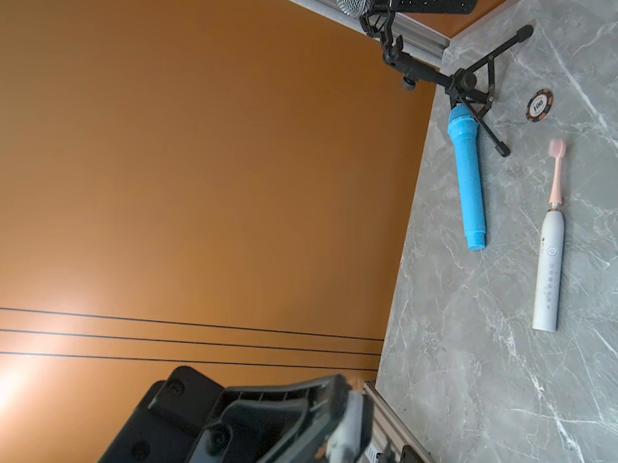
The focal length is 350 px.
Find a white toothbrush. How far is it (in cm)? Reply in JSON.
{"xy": [548, 276], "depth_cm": 41.3}
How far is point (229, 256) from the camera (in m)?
0.700
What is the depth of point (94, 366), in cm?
64.9
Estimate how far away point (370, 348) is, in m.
0.858
